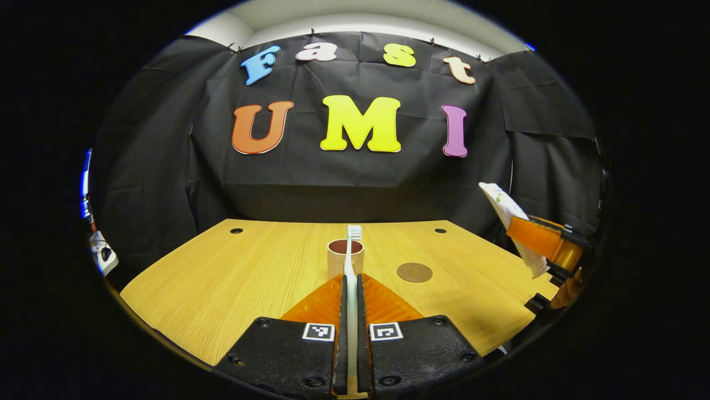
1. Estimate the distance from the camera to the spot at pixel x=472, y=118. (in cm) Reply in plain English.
65.3 cm or so.
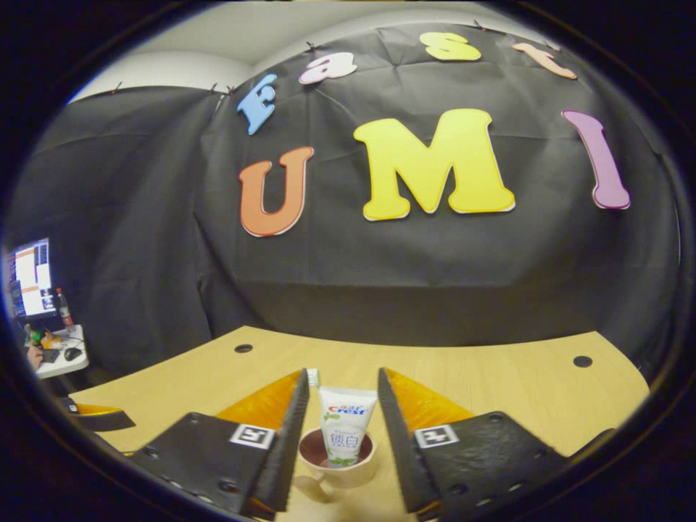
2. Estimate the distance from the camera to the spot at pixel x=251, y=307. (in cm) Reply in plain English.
76.3 cm or so.
